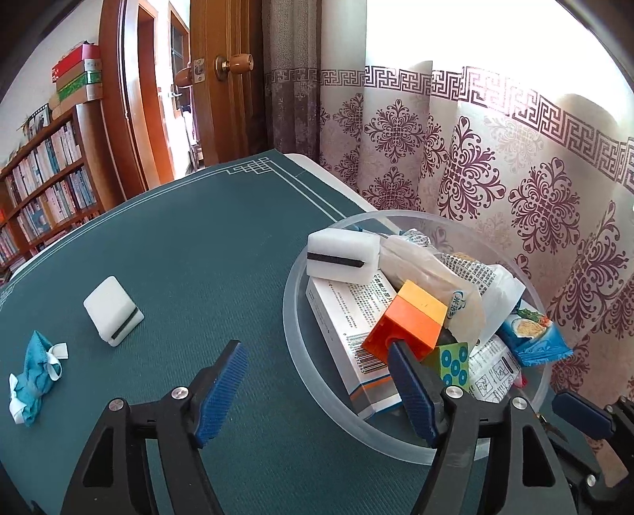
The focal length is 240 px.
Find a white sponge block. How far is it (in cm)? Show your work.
Pixel: (340, 254)
Endpoints: (307, 251), (378, 260)
Span in the image = √((378 - 307)² + (260 - 251)²) = 72 px
Real span ≈ 4.6 cm
Distance = focal length · real span / span in the image = 240 · 4.6 / 72 = 15.3 cm
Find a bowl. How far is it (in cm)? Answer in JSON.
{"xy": [313, 356], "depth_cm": 13.4}
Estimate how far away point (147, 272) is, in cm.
21.9
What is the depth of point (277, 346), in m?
0.172
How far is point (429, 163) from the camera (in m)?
0.351
